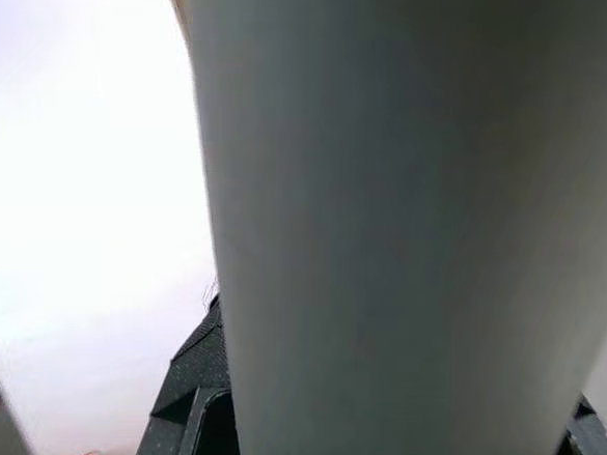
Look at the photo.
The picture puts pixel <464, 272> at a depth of 4.6 cm.
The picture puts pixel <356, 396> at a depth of 5.6 cm.
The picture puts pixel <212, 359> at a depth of 7.0 cm.
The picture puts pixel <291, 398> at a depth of 5.8 cm.
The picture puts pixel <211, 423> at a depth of 6.3 cm.
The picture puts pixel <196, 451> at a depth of 6.0 cm.
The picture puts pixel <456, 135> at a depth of 4.0 cm.
